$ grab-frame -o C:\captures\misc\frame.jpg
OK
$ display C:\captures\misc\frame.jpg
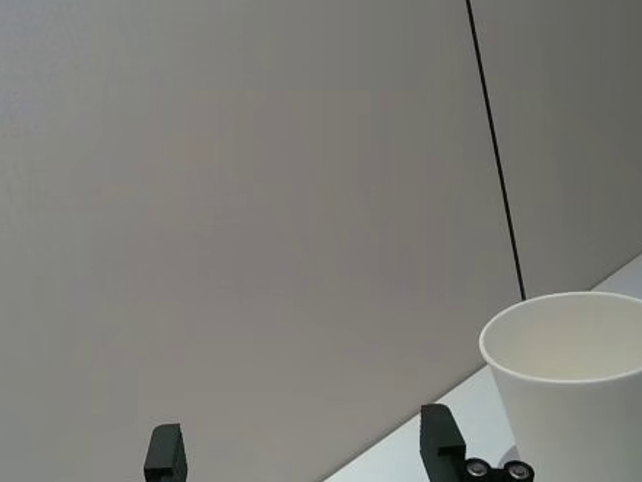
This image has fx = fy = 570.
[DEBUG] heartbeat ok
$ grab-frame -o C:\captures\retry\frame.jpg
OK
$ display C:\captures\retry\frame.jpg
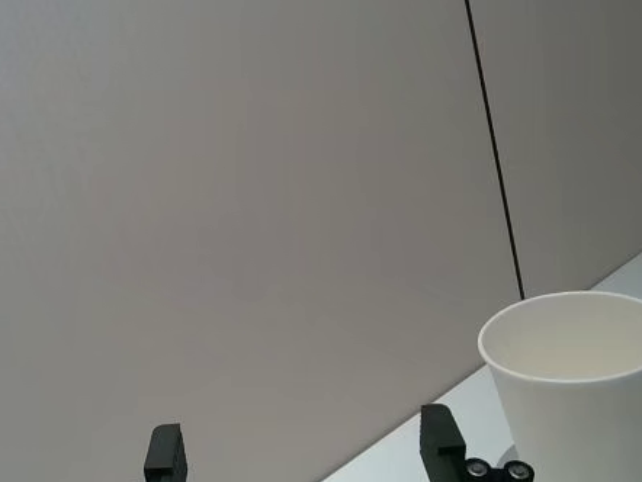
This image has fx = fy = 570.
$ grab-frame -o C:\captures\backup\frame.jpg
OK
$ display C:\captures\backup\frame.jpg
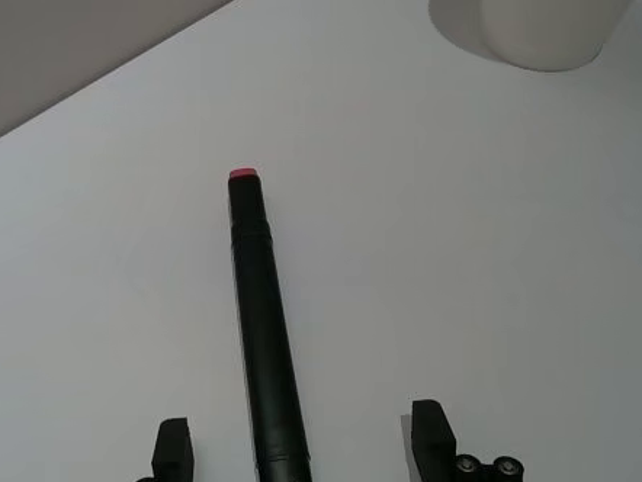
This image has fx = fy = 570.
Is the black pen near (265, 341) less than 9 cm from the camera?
No.
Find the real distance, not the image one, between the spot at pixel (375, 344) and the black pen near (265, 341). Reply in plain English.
About 4.1 cm.
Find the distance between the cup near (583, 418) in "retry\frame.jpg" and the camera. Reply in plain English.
I'd say 25.8 cm.
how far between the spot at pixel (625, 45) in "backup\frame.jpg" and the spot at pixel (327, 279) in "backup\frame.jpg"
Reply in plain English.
Just about 21.6 cm.
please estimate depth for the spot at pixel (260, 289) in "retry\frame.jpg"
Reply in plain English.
Roughly 35.8 cm.
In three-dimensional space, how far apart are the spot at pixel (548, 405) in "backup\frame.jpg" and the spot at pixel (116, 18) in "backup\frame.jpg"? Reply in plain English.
Somewhere around 25.0 cm.
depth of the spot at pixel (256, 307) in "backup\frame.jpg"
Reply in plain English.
That's 18.9 cm.
